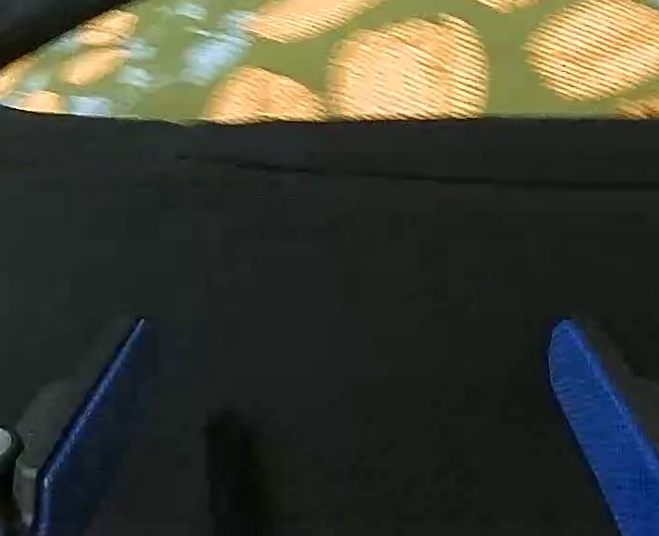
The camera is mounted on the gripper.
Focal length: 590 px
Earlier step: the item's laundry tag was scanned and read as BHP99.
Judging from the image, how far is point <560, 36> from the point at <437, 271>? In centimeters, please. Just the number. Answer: 8.5
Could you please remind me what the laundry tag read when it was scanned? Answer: The laundry tag read BHP99.
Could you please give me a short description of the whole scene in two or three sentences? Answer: A large black surface, which looks like fabric, fills most of the view. Two blue gripper fingers reach in from the lower left and lower right. Along the top there is a green surface patterned with orange and pale blue shapes.
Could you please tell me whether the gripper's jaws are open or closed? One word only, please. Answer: Open
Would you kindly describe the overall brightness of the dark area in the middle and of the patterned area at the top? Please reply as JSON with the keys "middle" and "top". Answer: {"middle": "dark", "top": "bright"}
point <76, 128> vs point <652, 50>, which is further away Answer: point <76, 128>
